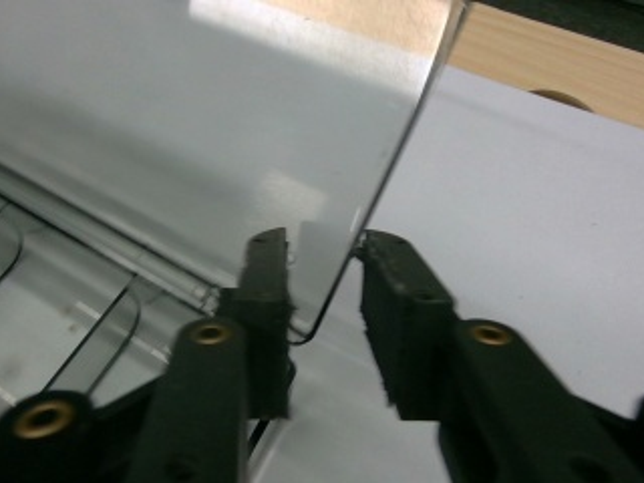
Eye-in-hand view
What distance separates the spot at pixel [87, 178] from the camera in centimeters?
18.5

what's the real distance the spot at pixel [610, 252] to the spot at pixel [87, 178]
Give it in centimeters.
22.3

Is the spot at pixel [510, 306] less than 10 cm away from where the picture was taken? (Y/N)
N

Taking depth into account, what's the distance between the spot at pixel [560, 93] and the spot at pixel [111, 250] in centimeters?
25.9

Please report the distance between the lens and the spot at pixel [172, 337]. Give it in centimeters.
15.4

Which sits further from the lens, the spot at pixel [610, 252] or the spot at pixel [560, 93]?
spot at pixel [560, 93]

